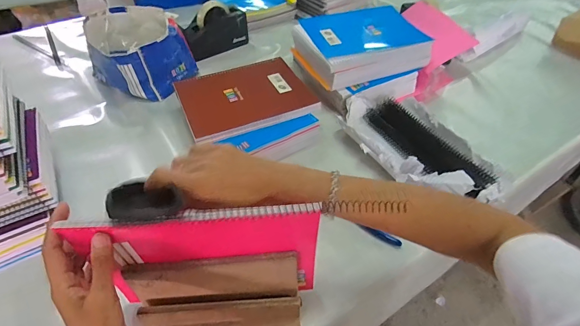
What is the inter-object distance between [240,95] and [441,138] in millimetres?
408

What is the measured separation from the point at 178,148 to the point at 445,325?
1.08 meters

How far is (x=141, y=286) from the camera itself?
0.40 metres

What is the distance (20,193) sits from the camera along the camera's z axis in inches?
17.77

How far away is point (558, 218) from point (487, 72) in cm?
90.2

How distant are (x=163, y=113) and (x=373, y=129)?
45.1 cm

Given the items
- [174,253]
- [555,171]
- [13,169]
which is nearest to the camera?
[174,253]

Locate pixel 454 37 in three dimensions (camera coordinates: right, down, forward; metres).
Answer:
(0.391, -0.299, 0.804)

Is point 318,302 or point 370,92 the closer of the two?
point 318,302

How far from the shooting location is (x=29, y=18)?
1.87 metres

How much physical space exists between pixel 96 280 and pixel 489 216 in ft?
1.24

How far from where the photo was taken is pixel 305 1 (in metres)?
1.04

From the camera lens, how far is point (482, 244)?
0.33m

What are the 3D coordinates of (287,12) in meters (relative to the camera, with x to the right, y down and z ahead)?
(-0.008, -0.445, 1.002)

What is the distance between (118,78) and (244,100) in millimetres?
285

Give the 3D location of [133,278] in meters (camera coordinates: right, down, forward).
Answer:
(-0.180, 0.133, 0.389)

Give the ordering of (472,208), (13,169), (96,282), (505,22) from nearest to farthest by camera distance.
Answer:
(96,282)
(472,208)
(13,169)
(505,22)

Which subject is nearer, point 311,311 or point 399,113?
point 311,311

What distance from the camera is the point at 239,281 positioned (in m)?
0.42

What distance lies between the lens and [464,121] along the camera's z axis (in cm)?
72.8

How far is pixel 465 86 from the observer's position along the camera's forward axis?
75.8 cm

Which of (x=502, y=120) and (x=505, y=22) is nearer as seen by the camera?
(x=502, y=120)

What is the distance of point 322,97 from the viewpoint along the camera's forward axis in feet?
2.65
